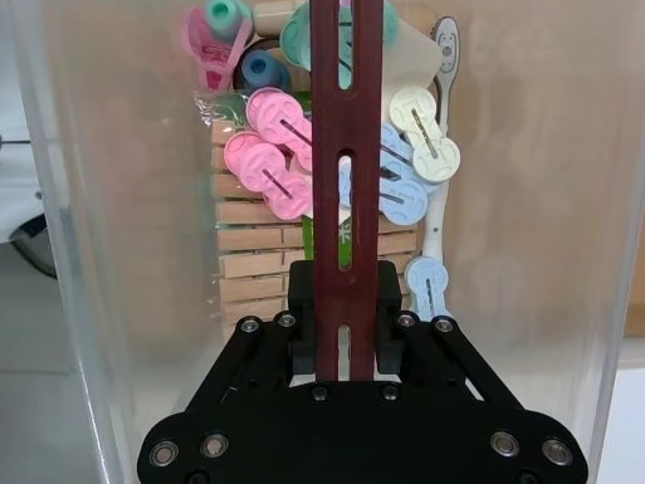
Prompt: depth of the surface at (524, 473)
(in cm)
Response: 10.6 cm

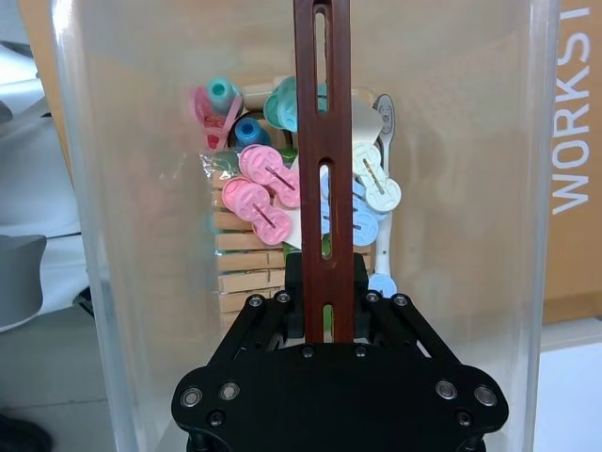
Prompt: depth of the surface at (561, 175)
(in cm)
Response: 37.7 cm

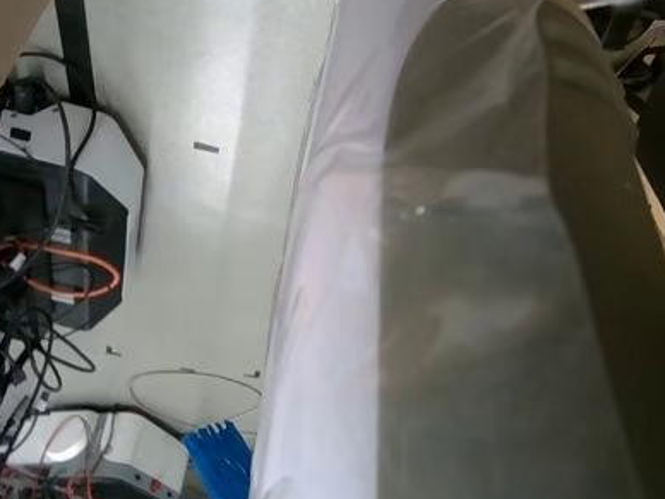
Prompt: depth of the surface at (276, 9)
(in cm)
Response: 81.2 cm

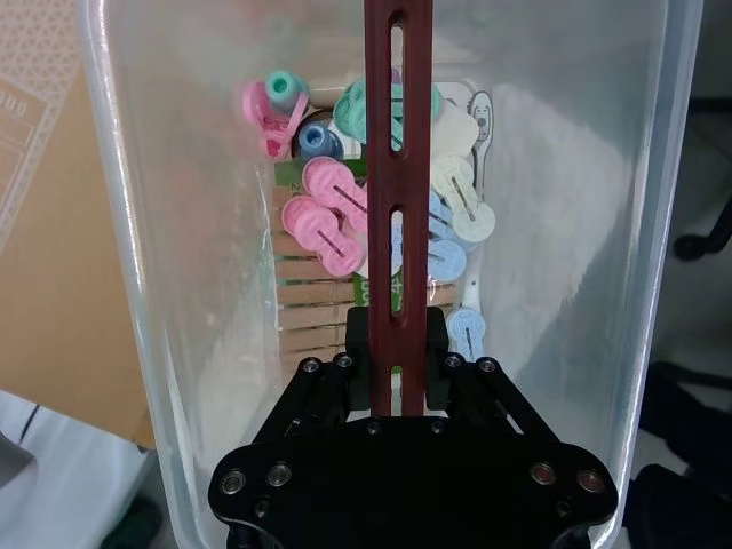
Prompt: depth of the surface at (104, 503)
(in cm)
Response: 80.6 cm

